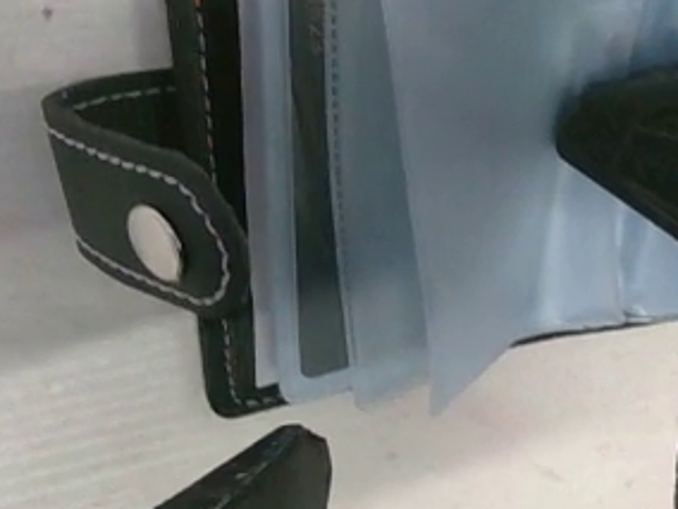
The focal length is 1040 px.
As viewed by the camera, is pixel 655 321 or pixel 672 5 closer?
pixel 672 5

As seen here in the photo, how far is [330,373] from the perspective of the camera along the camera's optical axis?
0.19m

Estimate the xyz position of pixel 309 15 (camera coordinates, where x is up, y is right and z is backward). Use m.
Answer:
(0.034, -0.003, -0.153)

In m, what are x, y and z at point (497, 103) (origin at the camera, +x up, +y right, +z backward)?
(0.024, 0.026, -0.169)

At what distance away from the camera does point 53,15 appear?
0.15 meters

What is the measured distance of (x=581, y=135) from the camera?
17.3 cm

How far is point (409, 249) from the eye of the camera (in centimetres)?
17.8

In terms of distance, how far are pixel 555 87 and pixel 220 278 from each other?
65 millimetres

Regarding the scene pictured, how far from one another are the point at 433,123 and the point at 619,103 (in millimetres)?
31

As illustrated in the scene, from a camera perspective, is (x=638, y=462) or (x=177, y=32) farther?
(x=638, y=462)

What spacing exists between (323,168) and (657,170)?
2.16 inches

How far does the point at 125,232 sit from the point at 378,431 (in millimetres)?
75

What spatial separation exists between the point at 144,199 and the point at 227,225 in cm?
1.2

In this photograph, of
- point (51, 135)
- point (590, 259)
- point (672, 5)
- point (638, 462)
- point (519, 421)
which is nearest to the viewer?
point (51, 135)

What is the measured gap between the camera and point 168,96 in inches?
6.28

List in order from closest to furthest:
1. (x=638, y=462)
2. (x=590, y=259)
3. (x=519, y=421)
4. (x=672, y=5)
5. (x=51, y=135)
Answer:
1. (x=51, y=135)
2. (x=672, y=5)
3. (x=590, y=259)
4. (x=519, y=421)
5. (x=638, y=462)

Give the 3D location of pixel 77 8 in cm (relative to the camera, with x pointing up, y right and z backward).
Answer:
(3.3, -3.4, -15.2)

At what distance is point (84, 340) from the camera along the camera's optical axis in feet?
0.57

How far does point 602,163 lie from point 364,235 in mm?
42

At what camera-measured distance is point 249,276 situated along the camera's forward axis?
0.16 metres

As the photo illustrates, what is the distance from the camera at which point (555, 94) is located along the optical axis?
0.567 feet

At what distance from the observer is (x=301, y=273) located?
17.4 cm
